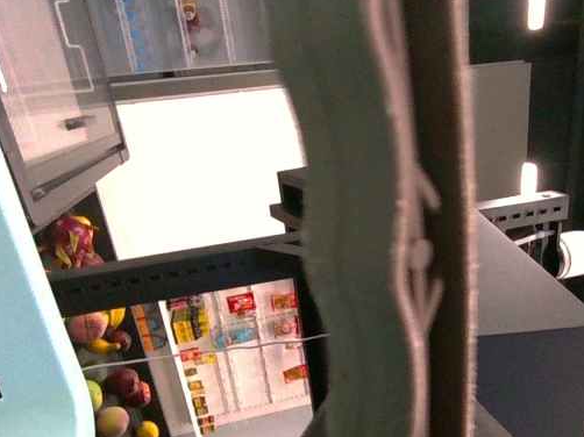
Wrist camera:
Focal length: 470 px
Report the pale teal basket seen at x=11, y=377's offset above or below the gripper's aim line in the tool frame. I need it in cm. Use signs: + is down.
7.1
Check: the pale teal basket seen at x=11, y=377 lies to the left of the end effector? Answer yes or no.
yes
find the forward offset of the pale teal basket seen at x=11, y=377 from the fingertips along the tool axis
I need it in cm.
7.7
